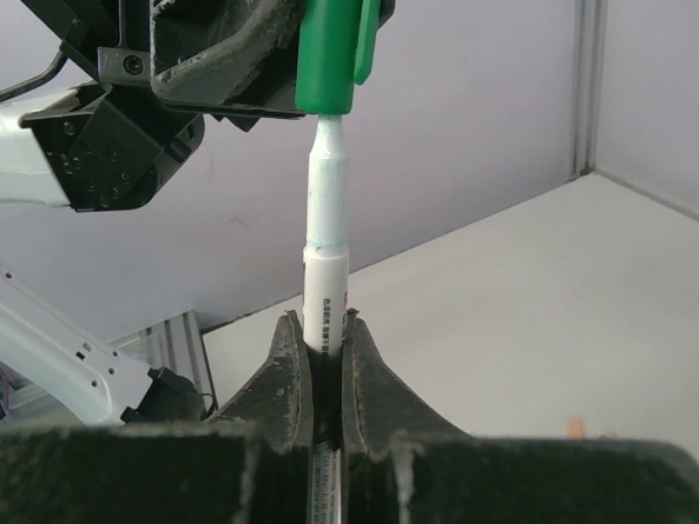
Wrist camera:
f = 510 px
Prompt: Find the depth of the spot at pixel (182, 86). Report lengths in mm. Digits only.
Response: 143

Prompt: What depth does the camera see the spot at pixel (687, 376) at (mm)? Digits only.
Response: 534

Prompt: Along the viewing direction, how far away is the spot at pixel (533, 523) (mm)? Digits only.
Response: 31

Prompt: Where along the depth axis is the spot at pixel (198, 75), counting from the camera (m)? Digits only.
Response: 0.138

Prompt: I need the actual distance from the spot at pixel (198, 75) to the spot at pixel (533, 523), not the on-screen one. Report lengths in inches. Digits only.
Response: 5.4

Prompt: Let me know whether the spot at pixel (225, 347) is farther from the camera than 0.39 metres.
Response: Yes.

